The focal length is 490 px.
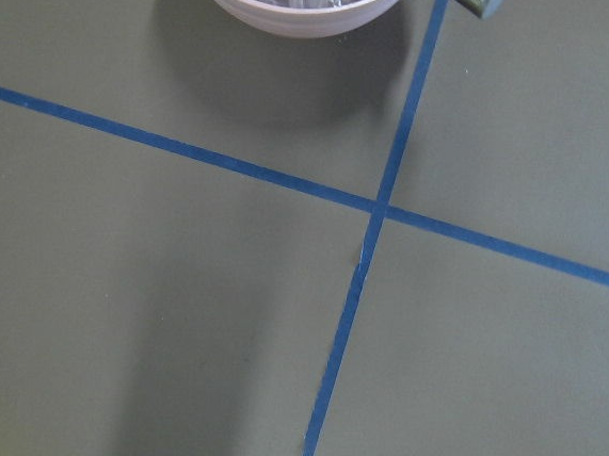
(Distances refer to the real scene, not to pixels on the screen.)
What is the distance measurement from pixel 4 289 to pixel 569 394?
1.426ft

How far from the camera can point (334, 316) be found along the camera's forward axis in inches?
14.76

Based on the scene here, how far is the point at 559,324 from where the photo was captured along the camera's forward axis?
37.9 cm

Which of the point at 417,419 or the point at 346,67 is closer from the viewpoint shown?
the point at 417,419

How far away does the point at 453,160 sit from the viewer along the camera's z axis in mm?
390

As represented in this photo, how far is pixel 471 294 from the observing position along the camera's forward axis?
0.380 metres

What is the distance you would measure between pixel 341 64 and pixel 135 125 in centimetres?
17.0

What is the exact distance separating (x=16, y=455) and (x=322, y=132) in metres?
0.335

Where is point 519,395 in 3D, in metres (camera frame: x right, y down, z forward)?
(0.162, 0.126, 0.373)

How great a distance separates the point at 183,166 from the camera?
0.384 meters

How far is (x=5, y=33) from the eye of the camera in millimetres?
391

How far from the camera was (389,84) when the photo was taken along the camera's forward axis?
0.395 meters

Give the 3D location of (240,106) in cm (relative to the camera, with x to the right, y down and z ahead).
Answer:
(-5.1, -9.7, 39.0)

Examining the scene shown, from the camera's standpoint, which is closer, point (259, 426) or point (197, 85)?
point (259, 426)

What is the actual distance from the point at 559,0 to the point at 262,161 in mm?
275

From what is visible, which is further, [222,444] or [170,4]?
[170,4]

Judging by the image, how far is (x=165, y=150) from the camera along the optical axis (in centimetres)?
38.5

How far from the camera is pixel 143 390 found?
0.365 meters

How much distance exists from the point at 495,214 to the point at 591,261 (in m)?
0.082

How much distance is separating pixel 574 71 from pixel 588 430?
279 millimetres

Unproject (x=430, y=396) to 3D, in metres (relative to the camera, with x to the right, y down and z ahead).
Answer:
(0.094, 0.127, 0.371)
